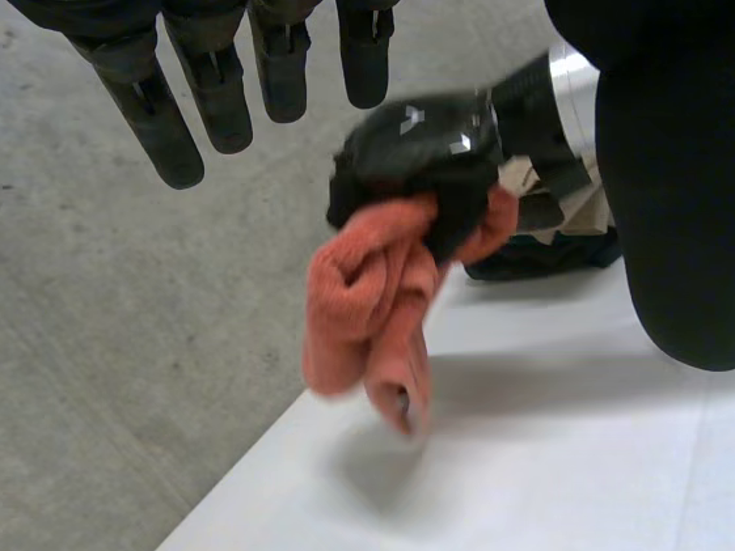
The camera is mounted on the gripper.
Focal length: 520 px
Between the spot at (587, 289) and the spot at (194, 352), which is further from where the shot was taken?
The spot at (194, 352).
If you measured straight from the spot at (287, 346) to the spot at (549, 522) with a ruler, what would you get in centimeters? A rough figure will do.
About 51 centimeters.
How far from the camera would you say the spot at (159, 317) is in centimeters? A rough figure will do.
About 66 centimeters.
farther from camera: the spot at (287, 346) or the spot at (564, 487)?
The spot at (287, 346).
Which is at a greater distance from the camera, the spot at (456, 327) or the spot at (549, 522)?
The spot at (456, 327).
